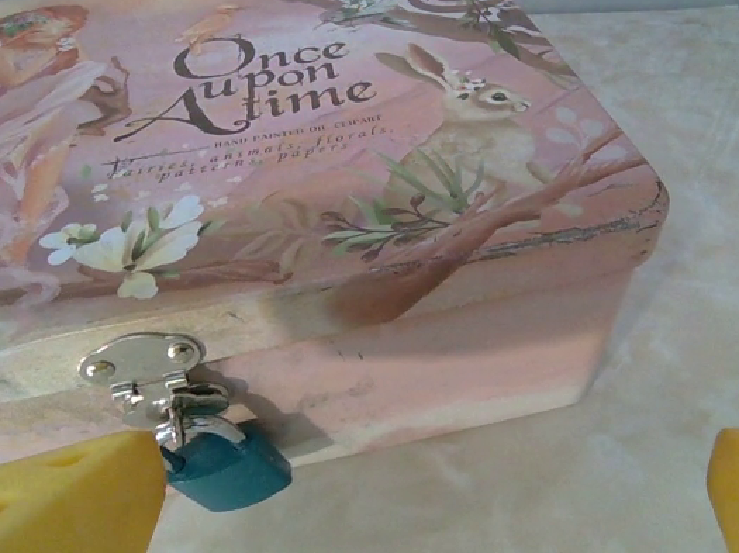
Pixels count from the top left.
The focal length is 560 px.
Q1. In an image editor, if I drag the gripper horizontally until it overlaps the silvery hasp, which direction, left or right, do I drag?
A1. left

Q2. Suppose a check flags an error unless the silvery hasp sits right of the gripper from the camera's view. Would the check pass?
A2. no

